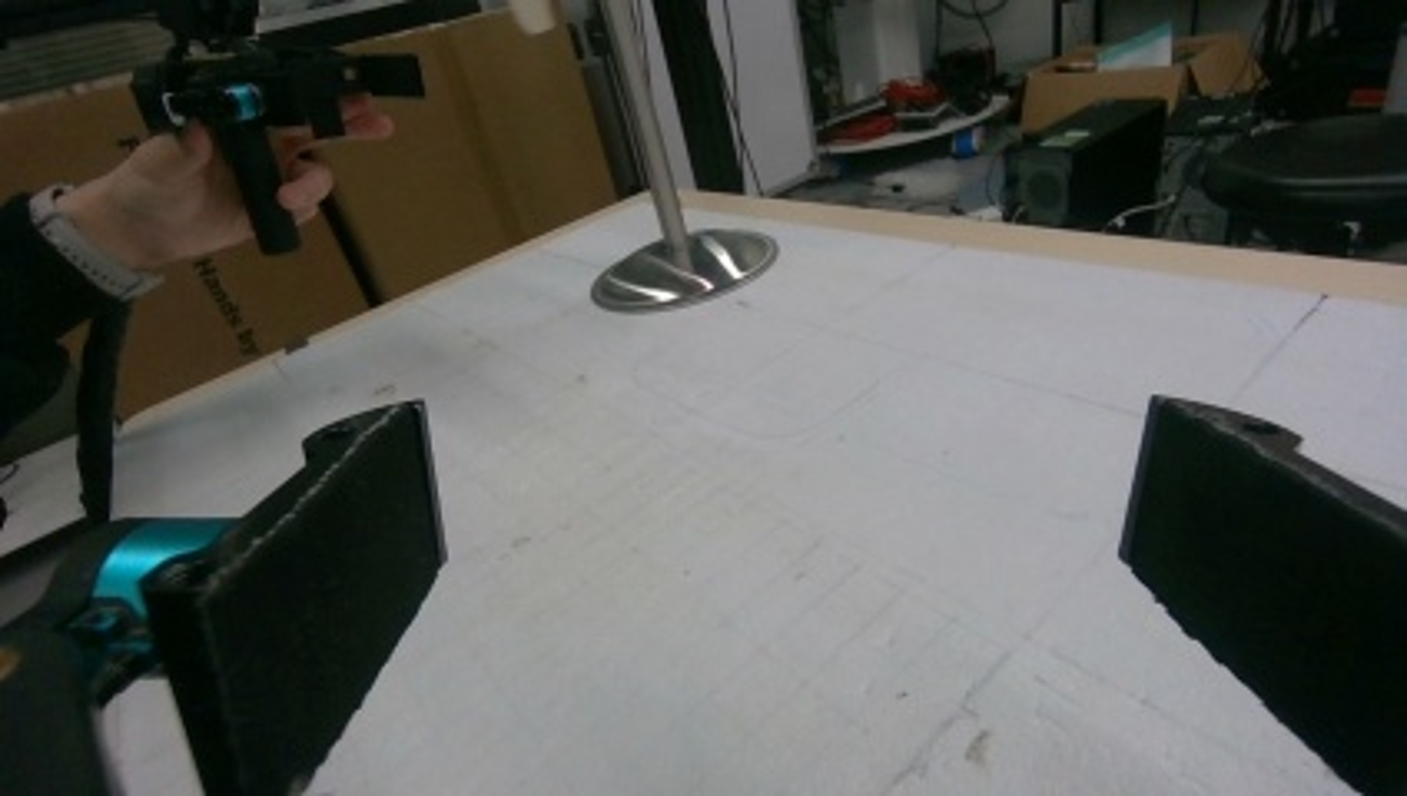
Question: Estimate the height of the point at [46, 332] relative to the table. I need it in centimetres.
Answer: 10.5cm

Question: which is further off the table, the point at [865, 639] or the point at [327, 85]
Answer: the point at [327, 85]

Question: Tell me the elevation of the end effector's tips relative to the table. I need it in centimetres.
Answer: 12.6cm

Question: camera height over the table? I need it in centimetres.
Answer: 18.8cm

